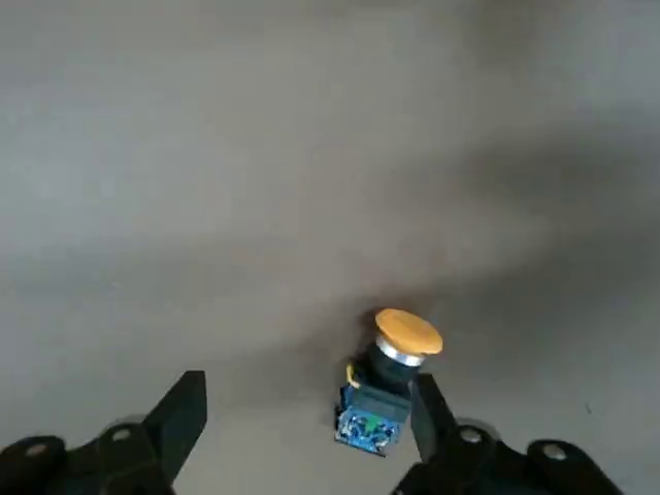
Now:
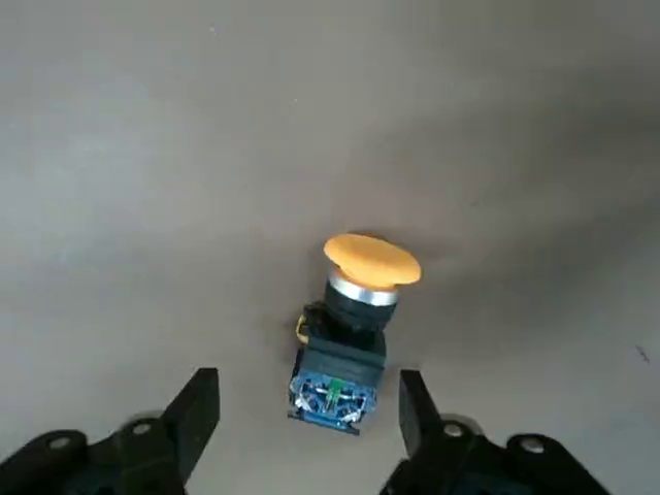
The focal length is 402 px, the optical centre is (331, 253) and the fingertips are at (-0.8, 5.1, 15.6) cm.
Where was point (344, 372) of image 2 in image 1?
[380, 410]
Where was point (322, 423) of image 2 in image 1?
[359, 446]
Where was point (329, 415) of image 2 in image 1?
[365, 441]
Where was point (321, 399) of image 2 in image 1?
[360, 429]
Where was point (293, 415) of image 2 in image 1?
[337, 439]
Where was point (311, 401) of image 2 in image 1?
[353, 430]
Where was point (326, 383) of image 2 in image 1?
[366, 417]
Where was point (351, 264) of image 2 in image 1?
[393, 333]
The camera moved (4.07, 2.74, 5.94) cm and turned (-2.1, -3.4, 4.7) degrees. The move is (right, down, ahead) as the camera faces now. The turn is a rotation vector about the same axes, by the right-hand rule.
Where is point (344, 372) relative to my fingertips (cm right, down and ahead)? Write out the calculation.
Match in image 1: (380, 410)
Lens distortion: small
Corrected for the turn = (380, 410) rotated by (2.1, 3.4, -4.7) degrees = (416, 389)
Shift in x = 416 - 344 = 72 px
Pixels from centre = 416 - 331 = 85 px
Depth = (focal length * move right - pixels from centre * move ahead) / shift = (402 * 4.07 - 85 * 5.94) / 72 = (1636.14 - 504.9) / 72 = 1131.24 / 72 = 15.7 cm
Right of the camera = (x - centre x) * depth / focal length = (344 - 331) * 15.7 / 402 = 0.5 cm
Down from the camera = (y - centre y) * depth / focal length = (372 - 253) * 15.7 / 402 = 4.6 cm
From the fingertips = (right, down, depth) - fingertips = (0.5, 4.6, 15.7) - (-0.8, 5.1, 15.6) = (1.3, -0.5, 0.1) cm
Would closing now pinch that exact spot? yes
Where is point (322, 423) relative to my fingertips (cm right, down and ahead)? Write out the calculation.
Match in image 1: (359, 446)
Lens distortion: small
Corrected for the turn = (359, 446) rotated by (2.1, 3.4, -4.7) degrees = (397, 426)
Shift in x = 397 - 322 = 75 px
Pixels from centre = 397 - 331 = 66 px
Depth = (focal length * move right - pixels from centre * move ahead) / shift = (402 * 4.07 - 66 * 5.94) / 75 = (1636.14 - 392.04) / 75 = 1244.1 / 75 = 16.6 cm
Right of the camera = (x - centre x) * depth / focal length = (322 - 331) * 16.6 / 402 = -0.4 cm
Down from the camera = (y - centre y) * depth / focal length = (423 - 253) * 16.6 / 402 = 7.0 cm
From the fingertips = (right, down, depth) - fingertips = (-0.4, 7.0, 16.6) - (-0.8, 5.1, 15.6) = (0.4, 1.9, 1.0) cm
Would closing now pinch that exact spot? no
